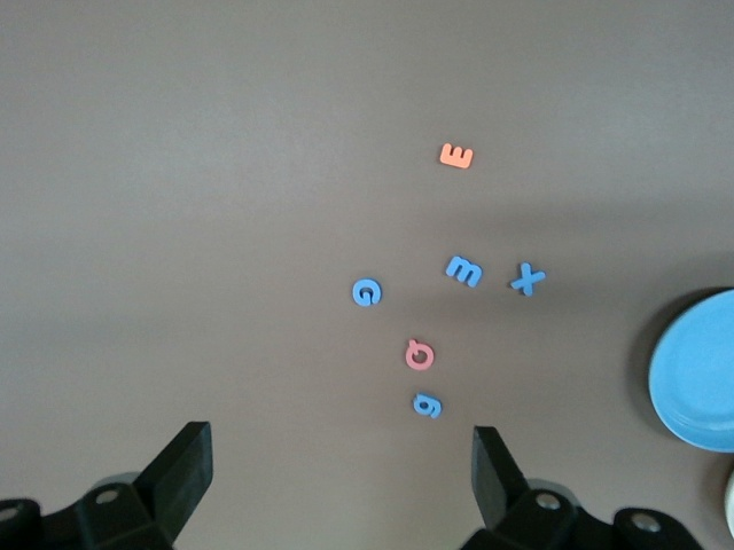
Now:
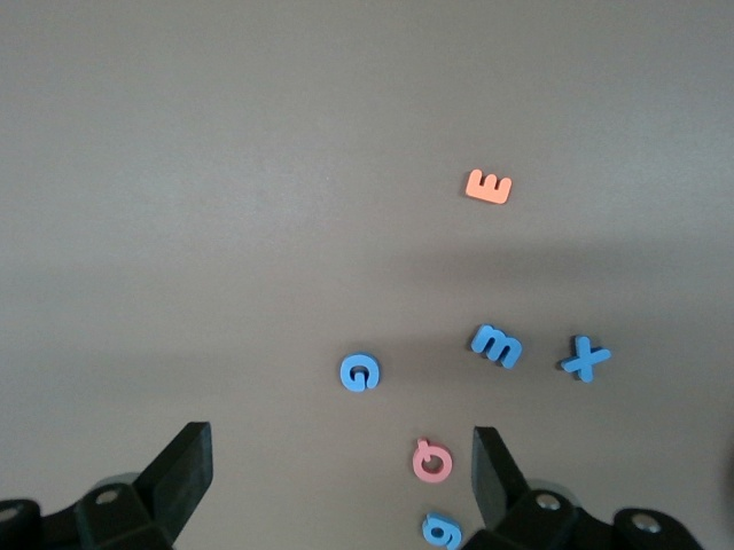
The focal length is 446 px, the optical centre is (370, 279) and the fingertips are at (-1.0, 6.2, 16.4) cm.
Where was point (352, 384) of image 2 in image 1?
[362, 301]
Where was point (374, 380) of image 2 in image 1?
[377, 298]
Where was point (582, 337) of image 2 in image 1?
[524, 263]
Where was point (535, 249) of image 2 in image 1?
[491, 200]
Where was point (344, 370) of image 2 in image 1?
[355, 291]
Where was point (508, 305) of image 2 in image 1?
[472, 242]
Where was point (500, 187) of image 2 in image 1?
[464, 156]
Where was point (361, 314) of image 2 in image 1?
[367, 250]
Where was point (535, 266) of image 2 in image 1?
[491, 213]
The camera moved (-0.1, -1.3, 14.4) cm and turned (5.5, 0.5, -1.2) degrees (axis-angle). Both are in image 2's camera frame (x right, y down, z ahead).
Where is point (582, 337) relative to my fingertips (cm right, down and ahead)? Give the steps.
Same point in image 1: (524, 263)
Lens distortion: small
Without the rotation = (524, 263) rotated by (-5.5, -0.5, 1.2) degrees = (520, 309)
Parallax in x = 520 - 582 = -62 px
Pixels from centre = 520 - 370 = 150 px
Depth = (focal length × move right - pixels from centre × move ahead) / parallax = (446 × (-0.1) - 150 × 14.4) / (-62) = (-44.6 - 2160) / (-62) = -2204.6 / (-62) = 35.6 cm
Right of the camera = (x - centre x) × depth / focal length = (582 - 370) × 35.6 / 446 = 16.9 cm
Down from the camera = (y - centre y) × depth / focal length = (337 - 279) × 35.6 / 446 = 4.6 cm
Offset = (right, down, depth) - fingertips = (16.9, 4.6, 35.6) - (-1.0, 6.2, 16.4) = (17.9, -1.6, 19.2) cm
Would closing now pinch that exact spot? no
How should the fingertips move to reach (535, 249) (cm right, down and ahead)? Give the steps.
Same point in image 1: (491, 200)
Lens distortion: small
Without the rotation = (491, 200) rotated by (-5.5, -0.5, 1.2) degrees = (487, 246)
Parallax in x = 487 - 535 = -48 px
Pixels from centre = 487 - 370 = 117 px
Depth = (focal length × move right - pixels from centre × move ahead) / parallax = (446 × (-0.1) - 117 × 14.4) / (-48) = (-44.6 - 1684.8) / (-48) = -1729.4 / (-48) = 36.0 cm
Right of the camera = (x - centre x) × depth / focal length = (535 - 370) × 36.0 / 446 = 13.3 cm
Down from the camera = (y - centre y) × depth / focal length = (249 - 279) × 36.0 / 446 = -2.4 cm
Offset = (right, down, depth) - fingertips = (13.3, -2.4, 36.0) - (-1.0, 6.2, 16.4) = (14.3, -8.6, 19.6) cm
Would closing now pinch that exact spot? no
